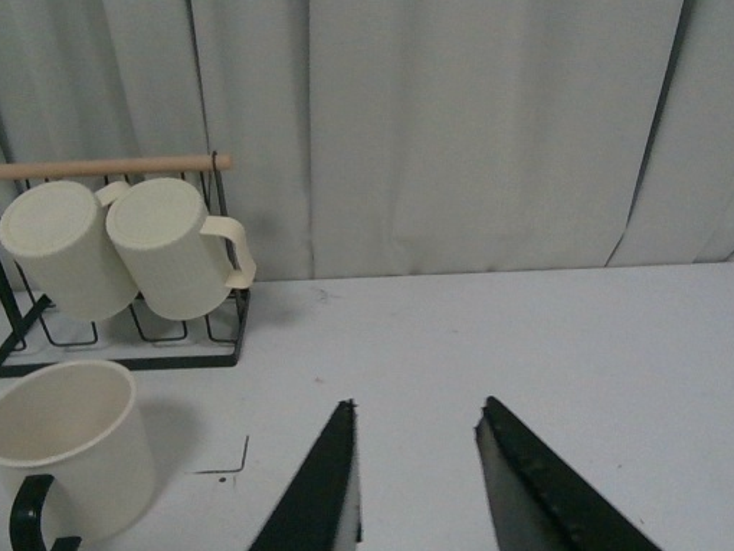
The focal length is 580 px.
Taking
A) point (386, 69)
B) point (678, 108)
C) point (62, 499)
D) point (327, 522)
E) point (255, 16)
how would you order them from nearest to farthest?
point (327, 522) < point (62, 499) < point (255, 16) < point (386, 69) < point (678, 108)

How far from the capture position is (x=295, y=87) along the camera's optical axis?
0.52 meters

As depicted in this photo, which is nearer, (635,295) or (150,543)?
(150,543)

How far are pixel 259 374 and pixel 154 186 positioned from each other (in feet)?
0.61

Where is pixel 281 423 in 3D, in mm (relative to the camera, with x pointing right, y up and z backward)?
(-69, -120, -460)

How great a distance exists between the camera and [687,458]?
1.412 feet

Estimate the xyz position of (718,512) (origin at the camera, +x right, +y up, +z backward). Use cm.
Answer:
(23.7, -16.0, -39.0)

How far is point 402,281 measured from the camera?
653 millimetres

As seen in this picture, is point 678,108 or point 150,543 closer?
point 150,543

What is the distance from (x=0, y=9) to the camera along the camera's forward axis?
46.5 centimetres

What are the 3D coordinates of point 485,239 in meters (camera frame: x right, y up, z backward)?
(0.130, 0.039, -0.637)

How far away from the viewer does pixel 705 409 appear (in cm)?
47.6

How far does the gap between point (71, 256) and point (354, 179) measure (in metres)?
0.27

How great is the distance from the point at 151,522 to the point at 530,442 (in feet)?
1.20

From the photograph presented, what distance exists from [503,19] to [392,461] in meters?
0.38

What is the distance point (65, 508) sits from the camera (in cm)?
32.9

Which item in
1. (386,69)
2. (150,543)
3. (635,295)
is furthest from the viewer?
(635,295)

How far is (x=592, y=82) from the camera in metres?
0.53

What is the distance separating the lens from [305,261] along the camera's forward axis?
0.64m

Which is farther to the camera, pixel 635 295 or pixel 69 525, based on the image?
pixel 635 295

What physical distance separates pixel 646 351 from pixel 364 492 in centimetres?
30.8

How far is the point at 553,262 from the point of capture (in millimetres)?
663

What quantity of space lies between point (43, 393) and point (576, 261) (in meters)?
0.55
